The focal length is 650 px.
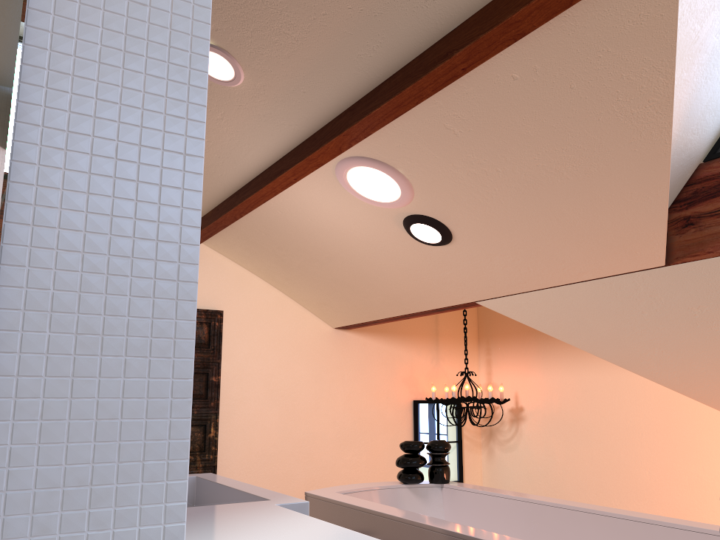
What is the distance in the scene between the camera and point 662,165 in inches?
81.9

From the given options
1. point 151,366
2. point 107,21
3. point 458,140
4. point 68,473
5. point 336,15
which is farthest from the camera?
point 458,140

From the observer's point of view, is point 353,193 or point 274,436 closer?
point 353,193

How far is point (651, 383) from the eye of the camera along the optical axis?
3.94 meters

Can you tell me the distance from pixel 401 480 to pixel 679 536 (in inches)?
51.9

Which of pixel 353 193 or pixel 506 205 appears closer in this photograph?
pixel 506 205

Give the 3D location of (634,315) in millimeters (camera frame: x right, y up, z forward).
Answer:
(1136, -187, 2699)

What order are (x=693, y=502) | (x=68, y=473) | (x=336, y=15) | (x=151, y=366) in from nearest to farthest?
(x=68, y=473), (x=151, y=366), (x=336, y=15), (x=693, y=502)

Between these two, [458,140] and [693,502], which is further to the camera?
[693,502]

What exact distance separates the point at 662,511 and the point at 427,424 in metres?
1.71

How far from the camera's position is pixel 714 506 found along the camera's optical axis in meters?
3.54

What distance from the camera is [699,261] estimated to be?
236 centimetres

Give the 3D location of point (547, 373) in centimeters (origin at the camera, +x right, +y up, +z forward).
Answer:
(134, -74, 465)

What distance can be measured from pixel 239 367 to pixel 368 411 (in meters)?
1.03

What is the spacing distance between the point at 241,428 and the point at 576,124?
2.93 metres

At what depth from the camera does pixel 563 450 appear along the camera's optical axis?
4.45 m

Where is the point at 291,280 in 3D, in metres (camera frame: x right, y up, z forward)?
(-0.44, -0.07, 4.23)

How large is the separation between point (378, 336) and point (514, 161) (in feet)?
8.71

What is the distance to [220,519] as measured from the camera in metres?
1.14

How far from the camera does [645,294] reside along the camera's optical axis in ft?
8.54

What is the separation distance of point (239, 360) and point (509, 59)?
2847mm

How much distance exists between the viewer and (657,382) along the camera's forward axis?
111 inches

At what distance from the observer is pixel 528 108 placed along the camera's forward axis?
83.3 inches
